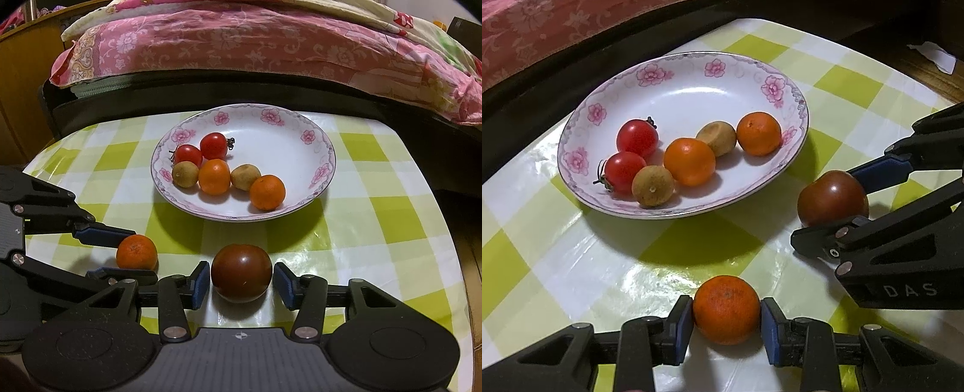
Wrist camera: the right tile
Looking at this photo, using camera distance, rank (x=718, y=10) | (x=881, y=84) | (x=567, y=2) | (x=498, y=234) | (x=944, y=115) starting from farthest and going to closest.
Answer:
(x=718, y=10), (x=881, y=84), (x=567, y=2), (x=498, y=234), (x=944, y=115)

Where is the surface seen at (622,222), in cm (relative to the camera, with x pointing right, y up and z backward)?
(-6.7, -1.7, -20.6)

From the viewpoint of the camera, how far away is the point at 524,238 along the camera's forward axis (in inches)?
7.92

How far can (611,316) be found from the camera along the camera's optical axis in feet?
0.54

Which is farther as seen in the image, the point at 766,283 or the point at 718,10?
the point at 718,10

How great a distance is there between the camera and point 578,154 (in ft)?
0.72

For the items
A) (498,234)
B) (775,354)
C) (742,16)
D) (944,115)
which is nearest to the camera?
(775,354)

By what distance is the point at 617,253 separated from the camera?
0.626 ft

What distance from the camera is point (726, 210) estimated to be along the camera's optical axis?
0.21 meters

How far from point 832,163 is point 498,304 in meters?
0.26

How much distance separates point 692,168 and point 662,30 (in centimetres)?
20.9

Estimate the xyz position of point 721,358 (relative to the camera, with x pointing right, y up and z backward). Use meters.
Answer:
(-0.001, -0.083, -0.148)

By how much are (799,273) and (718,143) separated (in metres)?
0.10

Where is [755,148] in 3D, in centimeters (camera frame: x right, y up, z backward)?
(2.1, 3.1, -20.9)

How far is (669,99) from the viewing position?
271mm

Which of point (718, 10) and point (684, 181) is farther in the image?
point (718, 10)

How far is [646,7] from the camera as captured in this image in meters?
0.29

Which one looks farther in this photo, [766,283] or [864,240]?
[766,283]

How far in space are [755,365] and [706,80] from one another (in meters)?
0.23

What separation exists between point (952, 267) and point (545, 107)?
0.32 meters

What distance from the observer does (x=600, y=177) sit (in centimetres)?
19.7

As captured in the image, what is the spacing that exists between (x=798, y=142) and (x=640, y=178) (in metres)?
0.10

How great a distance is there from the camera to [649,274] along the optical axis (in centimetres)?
18.1
